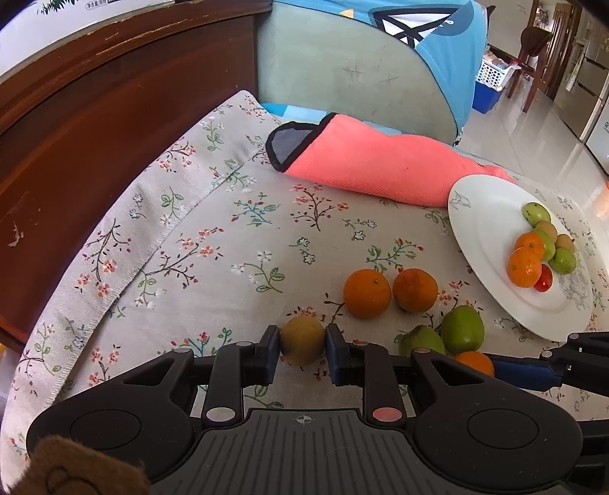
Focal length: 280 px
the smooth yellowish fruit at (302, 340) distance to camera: 137 mm
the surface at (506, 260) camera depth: 215 mm
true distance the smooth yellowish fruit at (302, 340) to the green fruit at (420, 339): 70 mm
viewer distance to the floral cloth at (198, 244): 215 mm
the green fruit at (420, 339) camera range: 153 mm
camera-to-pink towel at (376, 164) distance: 253 mm
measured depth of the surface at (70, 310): 148 mm
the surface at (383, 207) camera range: 252 mm
